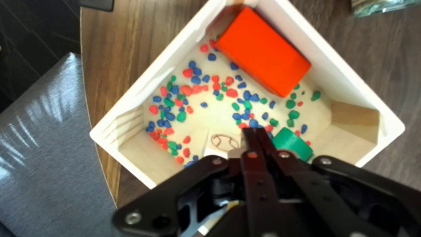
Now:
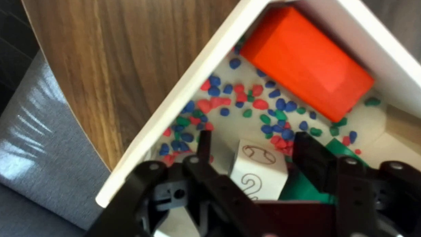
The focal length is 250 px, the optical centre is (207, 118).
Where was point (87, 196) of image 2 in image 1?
[52, 220]
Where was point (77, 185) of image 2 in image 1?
[46, 205]
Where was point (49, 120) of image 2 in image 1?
[39, 134]
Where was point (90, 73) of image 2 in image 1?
[114, 97]
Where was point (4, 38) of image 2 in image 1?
[20, 51]
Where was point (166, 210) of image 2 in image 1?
on the gripper
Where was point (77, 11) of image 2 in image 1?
[118, 52]
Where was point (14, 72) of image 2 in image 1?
[17, 83]
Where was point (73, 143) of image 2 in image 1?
[55, 161]
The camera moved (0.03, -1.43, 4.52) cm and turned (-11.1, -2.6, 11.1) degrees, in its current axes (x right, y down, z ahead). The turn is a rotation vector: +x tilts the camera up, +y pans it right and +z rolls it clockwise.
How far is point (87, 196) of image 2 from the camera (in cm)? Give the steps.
Match in image 1: (52, 220)
Lens distortion: small
Corrected for the turn = (52, 220) rotated by (11.1, 2.6, -11.1) degrees = (93, 189)
Parallax in y = 189 − 196 = -7 px, too small to triangulate
Depth ≈ 95.9 cm
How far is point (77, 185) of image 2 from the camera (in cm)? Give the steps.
Match in image 1: (46, 205)
Lens distortion: small
Corrected for the turn = (46, 205) rotated by (11.1, 2.6, -11.1) degrees = (83, 178)
Parallax in y = 178 − 185 = -7 px, too small to triangulate
Depth ≈ 93.8 cm
